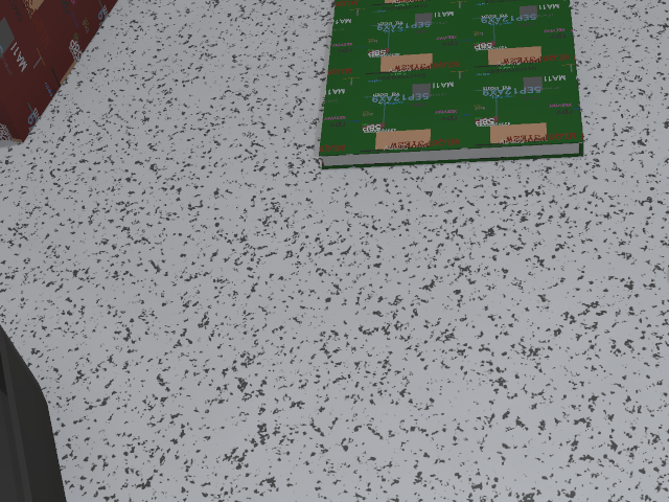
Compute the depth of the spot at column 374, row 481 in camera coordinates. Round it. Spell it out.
fifty-five centimetres
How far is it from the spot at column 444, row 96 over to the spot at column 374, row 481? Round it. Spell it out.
twenty-six centimetres
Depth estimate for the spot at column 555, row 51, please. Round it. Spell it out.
seventy centimetres
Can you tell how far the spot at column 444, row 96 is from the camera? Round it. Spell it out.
sixty-nine centimetres
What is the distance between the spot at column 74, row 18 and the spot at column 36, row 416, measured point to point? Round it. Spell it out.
thirty-three centimetres
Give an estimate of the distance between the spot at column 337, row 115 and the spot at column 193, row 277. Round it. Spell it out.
fourteen centimetres
